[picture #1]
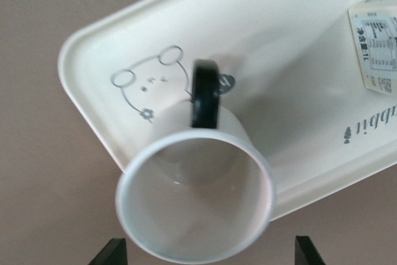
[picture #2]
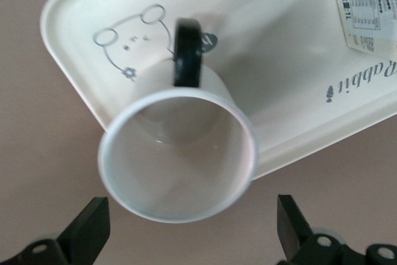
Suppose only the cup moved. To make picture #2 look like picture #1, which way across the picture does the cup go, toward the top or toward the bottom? toward the bottom
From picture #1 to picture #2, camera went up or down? down
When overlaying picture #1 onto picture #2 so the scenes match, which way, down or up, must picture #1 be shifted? up
